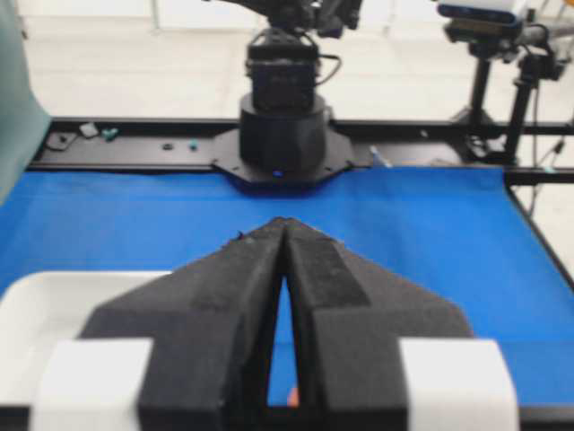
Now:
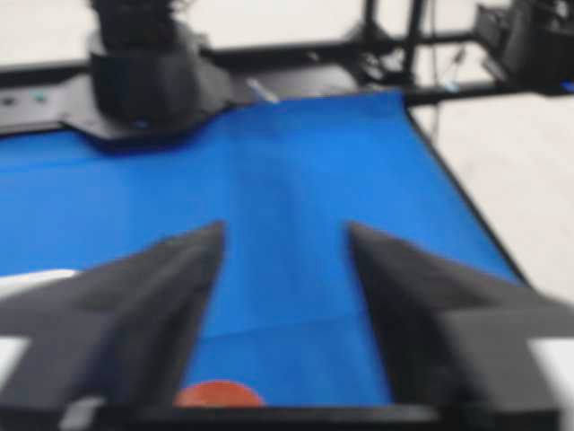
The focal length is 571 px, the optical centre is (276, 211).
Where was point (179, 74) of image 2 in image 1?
[313, 135]
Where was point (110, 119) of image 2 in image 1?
[251, 167]
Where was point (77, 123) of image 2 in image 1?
[225, 167]
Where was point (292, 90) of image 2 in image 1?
[404, 160]
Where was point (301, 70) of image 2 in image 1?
[413, 145]
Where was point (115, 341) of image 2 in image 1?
on the gripper
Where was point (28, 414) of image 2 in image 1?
on the gripper
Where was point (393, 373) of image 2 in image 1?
on the gripper
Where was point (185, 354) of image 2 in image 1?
on the gripper
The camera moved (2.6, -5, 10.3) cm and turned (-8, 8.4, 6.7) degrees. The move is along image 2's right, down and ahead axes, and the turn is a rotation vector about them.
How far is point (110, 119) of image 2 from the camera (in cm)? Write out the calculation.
Same point in image 1: (251, 167)
Lens distortion: small
Without the rotation = (251, 167) rotated by (8, -8.4, -6.7) degrees = (155, 92)
Parallax in x = 155 - 110 = 45 px
Pixels from centre = 155 - 276 = -121 px
Depth = (focal length · move right - pixels from centre · move ahead) / parallax = (571 · 2.6 - (-121) · 10.3) / 45 = (1484.6 - (-1246.3)) / 45 = 2730.9 / 45 = 60.7 cm
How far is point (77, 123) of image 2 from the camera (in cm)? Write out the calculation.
Same point in image 1: (225, 167)
Lens distortion: small
Without the rotation = (225, 167) rotated by (8, -8.4, -6.7) degrees = (127, 95)
Parallax in x = 127 - 77 = 50 px
Pixels from centre = 127 - 276 = -149 px
Depth = (focal length · move right - pixels from centre · move ahead) / parallax = (571 · 2.6 - (-149) · 10.3) / 50 = (1484.6 - (-1534.7)) / 50 = 3019.3 / 50 = 60.4 cm
